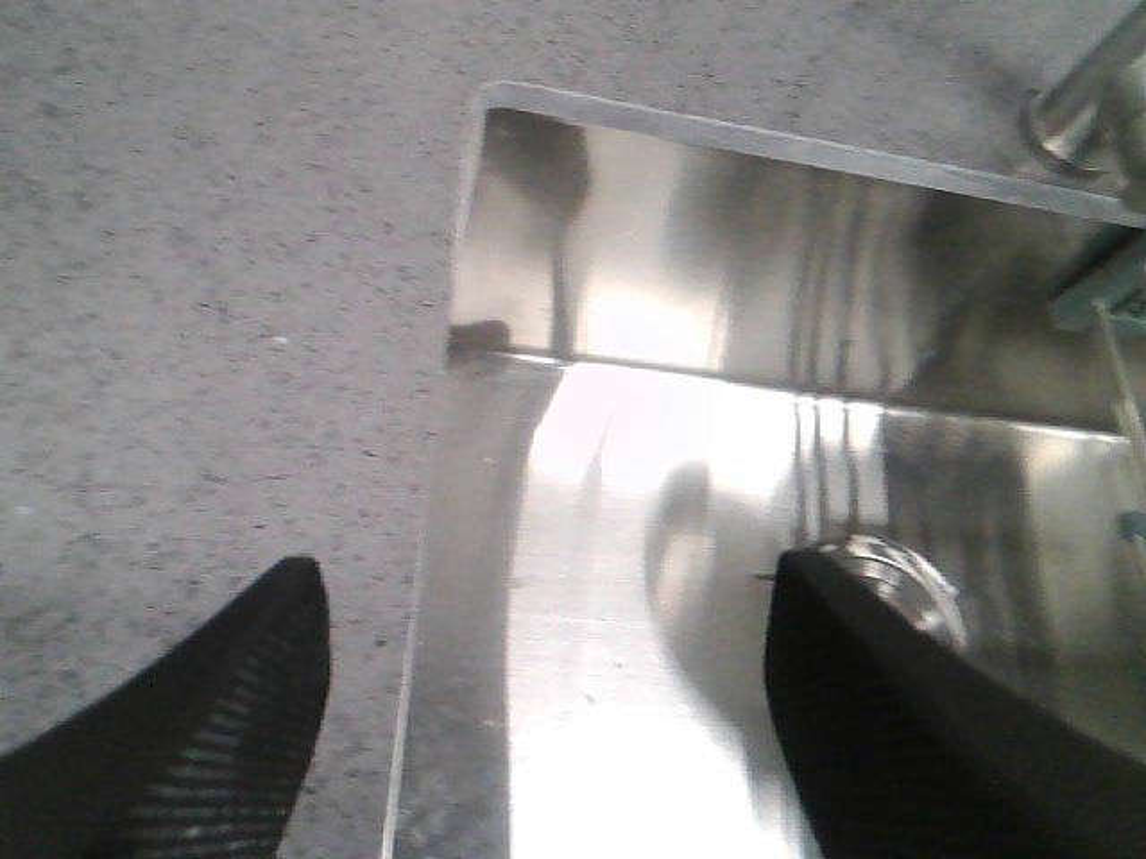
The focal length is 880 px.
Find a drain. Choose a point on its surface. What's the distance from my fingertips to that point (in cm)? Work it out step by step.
Where the fingertips would meet: at (557, 613), depth ≈ 12.0 cm
Drain: at (905, 593), depth ≈ 54.9 cm
Forward = object depth - fingertip depth = 54.9 - 12.0 = 42.9 cm
Right of the fingertips ≈ 21.5 cm
Down from the fingertips ≈ 9.3 cm
Total distance = sqrt(forward^2 + right^2 + down^2) = sqrt(42.9^2 + 21.5^2 + 9.3^2) = 48.9 cm
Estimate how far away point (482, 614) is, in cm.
45.4
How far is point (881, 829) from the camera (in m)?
0.086
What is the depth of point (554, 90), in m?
0.384
